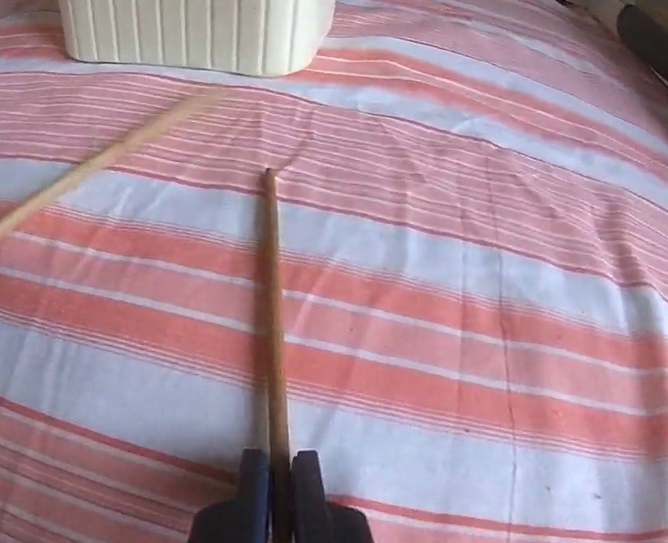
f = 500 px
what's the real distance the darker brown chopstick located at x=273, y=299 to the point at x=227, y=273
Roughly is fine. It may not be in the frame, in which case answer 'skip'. 2 centimeters
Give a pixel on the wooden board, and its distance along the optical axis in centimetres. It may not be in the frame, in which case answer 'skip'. skip
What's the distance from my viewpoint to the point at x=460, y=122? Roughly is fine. 26 centimeters
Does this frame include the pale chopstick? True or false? true
